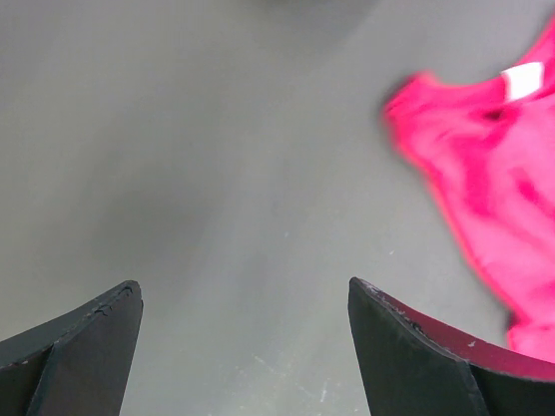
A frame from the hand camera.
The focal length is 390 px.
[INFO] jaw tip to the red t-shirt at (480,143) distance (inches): 10.3
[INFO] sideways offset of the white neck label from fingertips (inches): 9.0 to the right
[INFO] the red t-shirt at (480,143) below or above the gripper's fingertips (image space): above
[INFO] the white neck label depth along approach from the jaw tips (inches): 8.7
